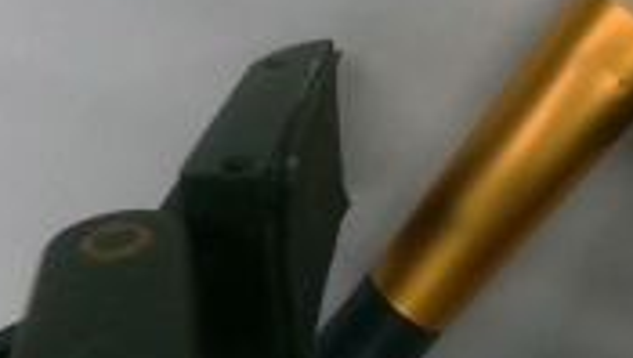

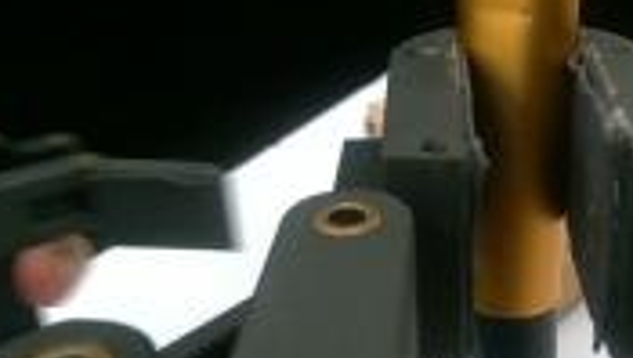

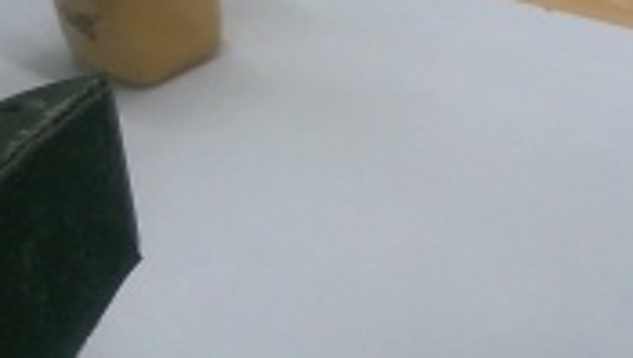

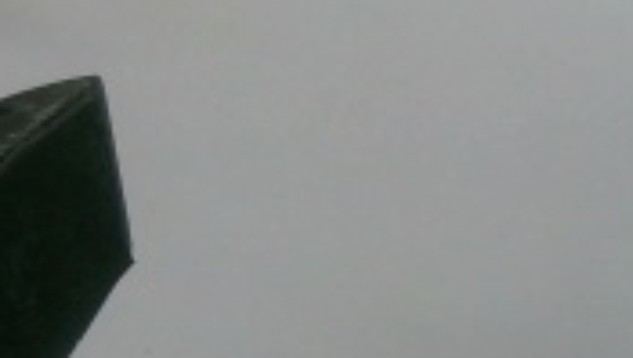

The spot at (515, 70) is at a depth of 29.8 centimeters.
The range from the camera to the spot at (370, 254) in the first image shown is 11.5 centimeters.
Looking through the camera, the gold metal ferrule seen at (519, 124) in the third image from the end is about 9.9 centimeters away.
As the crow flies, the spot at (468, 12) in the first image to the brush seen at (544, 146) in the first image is 2.6 centimeters.
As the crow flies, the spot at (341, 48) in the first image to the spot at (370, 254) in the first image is 3.0 centimeters.
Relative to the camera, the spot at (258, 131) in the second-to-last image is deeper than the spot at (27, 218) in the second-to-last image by 28.8 centimeters.
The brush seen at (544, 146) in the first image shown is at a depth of 8.7 centimeters.
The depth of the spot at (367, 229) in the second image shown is 6.7 centimeters.
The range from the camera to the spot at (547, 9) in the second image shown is 9.6 centimeters.
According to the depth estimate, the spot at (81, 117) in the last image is 8.6 centimeters from the camera.
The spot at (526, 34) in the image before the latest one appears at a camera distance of 41.0 centimeters.
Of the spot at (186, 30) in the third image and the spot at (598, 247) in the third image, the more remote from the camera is the spot at (186, 30) in the third image.
